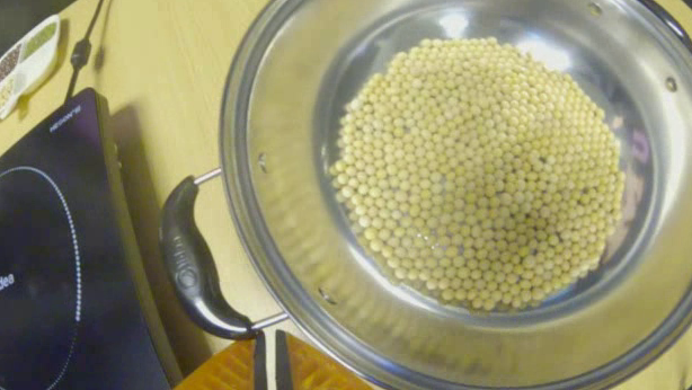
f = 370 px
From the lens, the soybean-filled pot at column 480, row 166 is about 20.4cm away.
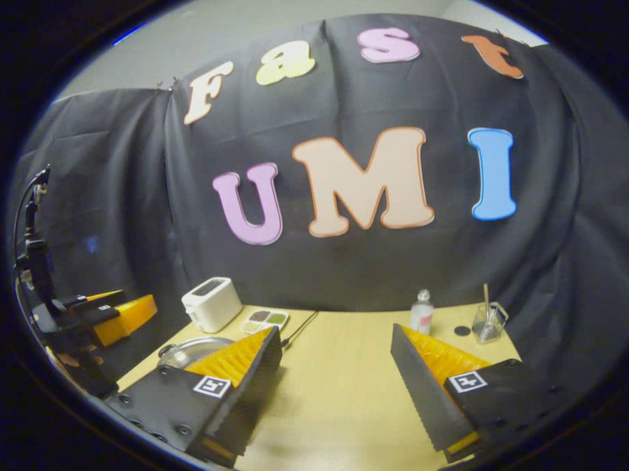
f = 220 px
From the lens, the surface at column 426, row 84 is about 43.1cm away.
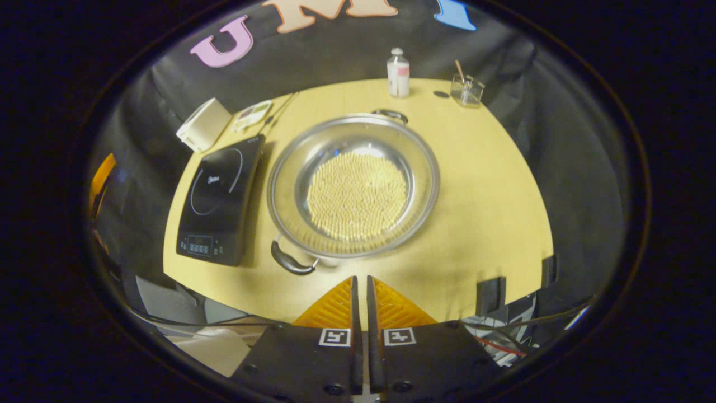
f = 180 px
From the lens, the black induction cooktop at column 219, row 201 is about 31.2cm away.
